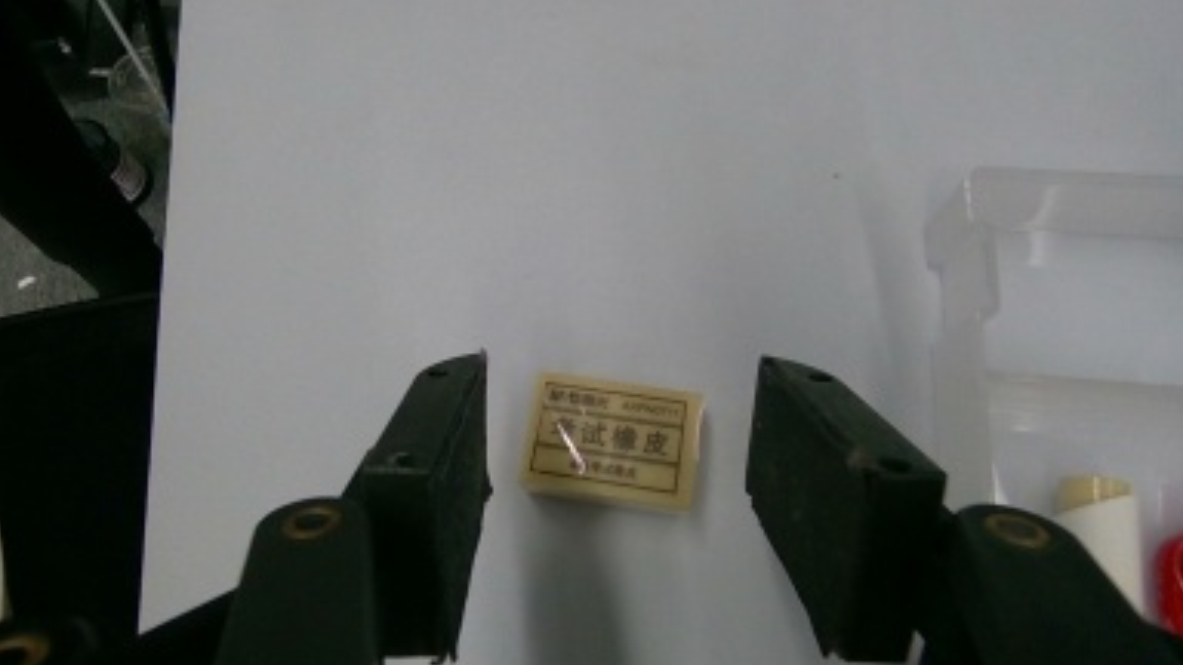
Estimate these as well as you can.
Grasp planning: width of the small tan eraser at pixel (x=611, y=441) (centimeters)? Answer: Probably around 2.2 cm.
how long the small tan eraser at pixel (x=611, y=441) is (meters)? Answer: I'd say 0.032 m.
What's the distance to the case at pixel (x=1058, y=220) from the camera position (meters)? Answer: Around 0.145 m.
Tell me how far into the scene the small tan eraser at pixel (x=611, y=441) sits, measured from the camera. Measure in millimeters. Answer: Looks like 126 mm.
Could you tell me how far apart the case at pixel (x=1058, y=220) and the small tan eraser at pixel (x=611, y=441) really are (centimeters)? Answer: roughly 11.1 cm
